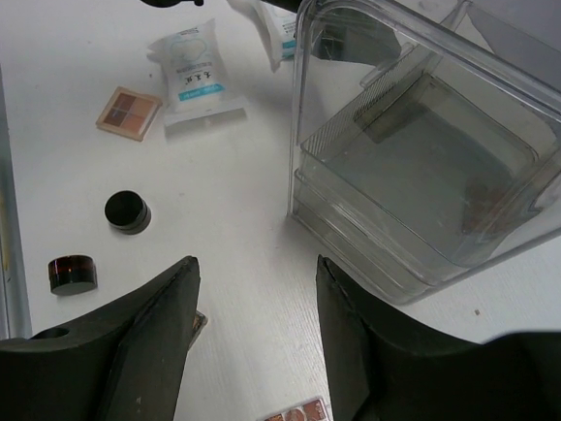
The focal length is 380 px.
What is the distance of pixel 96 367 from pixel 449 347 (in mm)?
60

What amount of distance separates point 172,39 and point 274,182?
0.813 feet

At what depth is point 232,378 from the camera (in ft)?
1.301

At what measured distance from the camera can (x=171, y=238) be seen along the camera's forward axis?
0.458 meters

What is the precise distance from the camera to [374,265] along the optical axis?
38.0 centimetres

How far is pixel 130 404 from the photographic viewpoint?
0.253 feet

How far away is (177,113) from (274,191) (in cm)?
16.6

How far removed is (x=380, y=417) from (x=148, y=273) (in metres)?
0.415

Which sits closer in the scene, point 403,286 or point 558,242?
point 403,286

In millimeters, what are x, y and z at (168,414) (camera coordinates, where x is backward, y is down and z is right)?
(-106, 59, -32)

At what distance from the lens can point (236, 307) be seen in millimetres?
427

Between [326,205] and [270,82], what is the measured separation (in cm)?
26.0

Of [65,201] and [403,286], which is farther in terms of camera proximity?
[65,201]

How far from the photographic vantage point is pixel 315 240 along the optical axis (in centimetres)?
45.5

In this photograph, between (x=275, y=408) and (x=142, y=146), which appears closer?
(x=275, y=408)

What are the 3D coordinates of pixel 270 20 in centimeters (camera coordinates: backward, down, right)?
(-56.4, -27.8, -1.4)

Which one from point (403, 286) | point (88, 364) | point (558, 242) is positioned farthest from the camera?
point (558, 242)

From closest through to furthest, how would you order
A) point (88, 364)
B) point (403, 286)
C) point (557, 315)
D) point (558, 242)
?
point (88, 364), point (403, 286), point (557, 315), point (558, 242)

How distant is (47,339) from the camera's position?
6.8cm

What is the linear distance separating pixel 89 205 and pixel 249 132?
8.93 inches

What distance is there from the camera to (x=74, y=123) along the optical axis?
52.4cm

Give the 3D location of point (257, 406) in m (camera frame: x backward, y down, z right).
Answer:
(-0.386, 0.204, -0.024)

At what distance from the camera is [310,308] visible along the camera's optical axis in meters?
0.426
